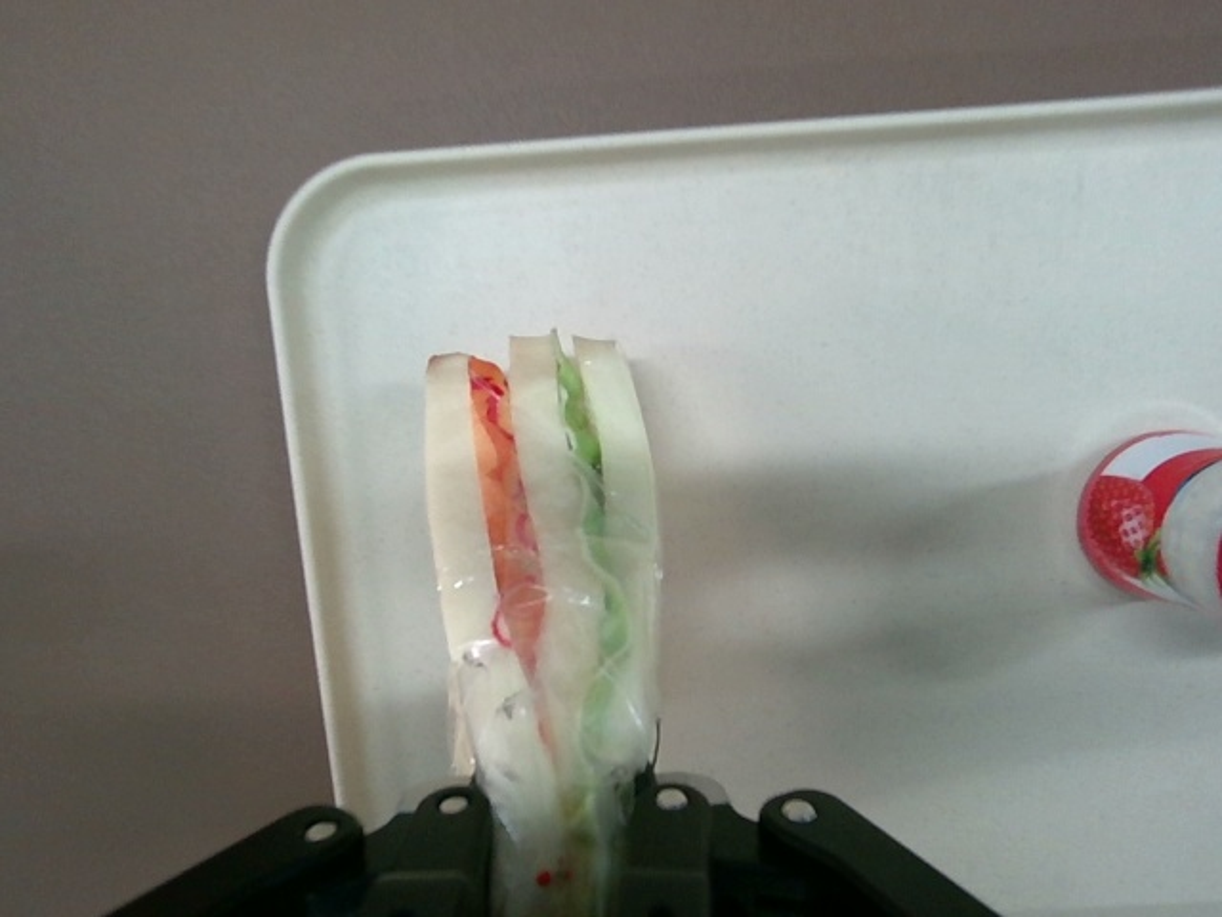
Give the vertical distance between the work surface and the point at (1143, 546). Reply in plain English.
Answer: Its height is 0.028 m.
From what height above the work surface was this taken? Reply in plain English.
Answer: It's 0.221 m up.
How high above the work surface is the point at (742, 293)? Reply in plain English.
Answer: Its height is 0.000 m.
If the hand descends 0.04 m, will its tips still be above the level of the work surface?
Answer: Yep.
